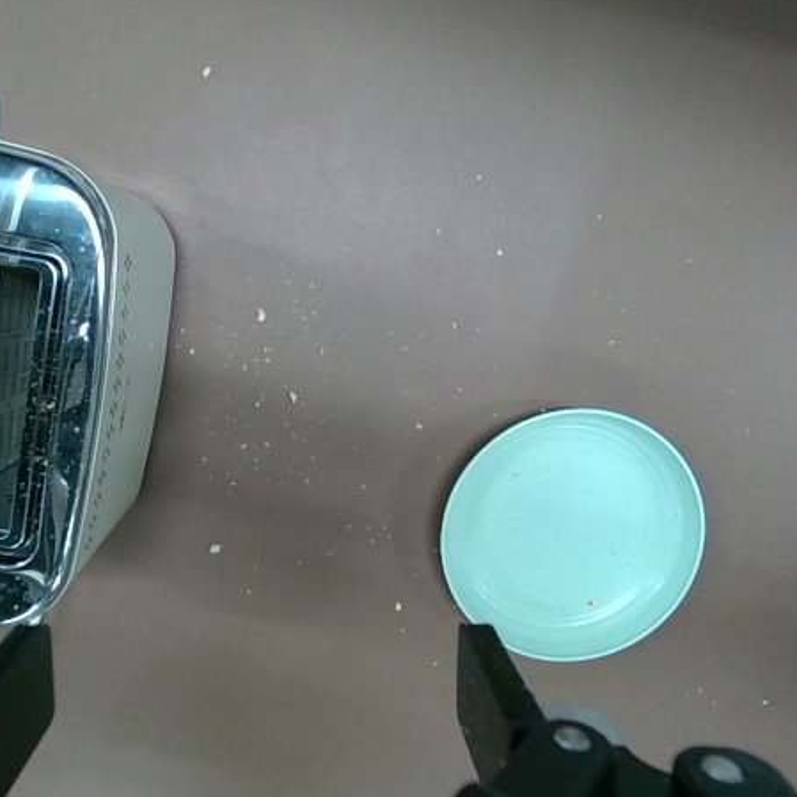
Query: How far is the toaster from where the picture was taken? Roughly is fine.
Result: 13 inches
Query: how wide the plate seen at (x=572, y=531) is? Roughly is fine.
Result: 8 inches
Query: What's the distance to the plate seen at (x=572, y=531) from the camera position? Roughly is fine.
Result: 21 inches
